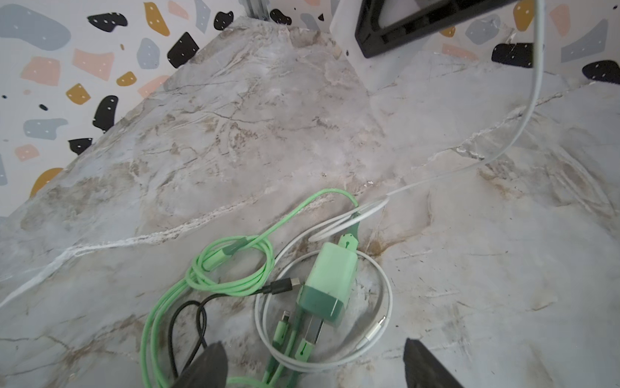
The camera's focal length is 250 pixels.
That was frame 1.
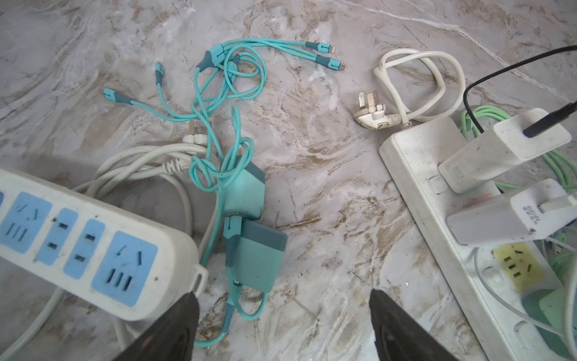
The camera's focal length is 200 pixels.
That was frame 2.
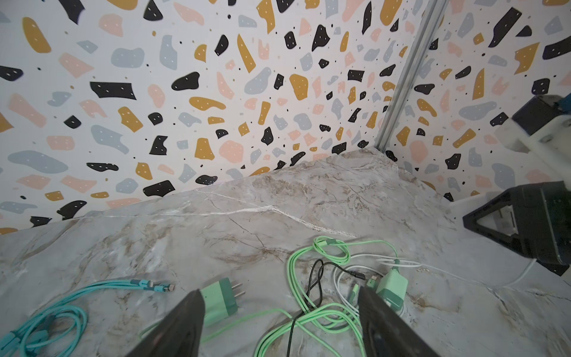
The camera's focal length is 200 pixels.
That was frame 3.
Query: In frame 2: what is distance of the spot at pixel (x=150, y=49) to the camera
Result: 0.249 metres
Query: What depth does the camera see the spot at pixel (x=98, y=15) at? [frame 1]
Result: 0.328 metres
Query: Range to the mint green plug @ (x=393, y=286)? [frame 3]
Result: 0.276 metres
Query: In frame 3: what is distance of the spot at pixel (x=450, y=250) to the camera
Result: 0.378 metres
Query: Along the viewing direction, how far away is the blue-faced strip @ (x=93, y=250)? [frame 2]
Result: 0.128 metres
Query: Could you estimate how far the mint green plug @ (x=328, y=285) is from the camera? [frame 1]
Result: 0.154 metres
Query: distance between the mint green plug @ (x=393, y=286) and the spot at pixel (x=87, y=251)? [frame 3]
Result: 0.482 metres
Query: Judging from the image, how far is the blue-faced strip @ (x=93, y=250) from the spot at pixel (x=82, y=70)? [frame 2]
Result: 0.224 metres
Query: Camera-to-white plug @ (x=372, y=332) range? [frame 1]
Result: 0.159 metres
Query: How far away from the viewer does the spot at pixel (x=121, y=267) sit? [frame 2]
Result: 0.123 metres
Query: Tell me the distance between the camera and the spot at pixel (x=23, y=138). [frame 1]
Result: 0.303 metres
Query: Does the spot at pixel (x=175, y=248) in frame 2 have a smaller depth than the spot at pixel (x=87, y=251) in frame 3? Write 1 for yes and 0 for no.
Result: 1
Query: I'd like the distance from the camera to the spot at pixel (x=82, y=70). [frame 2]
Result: 0.232 metres
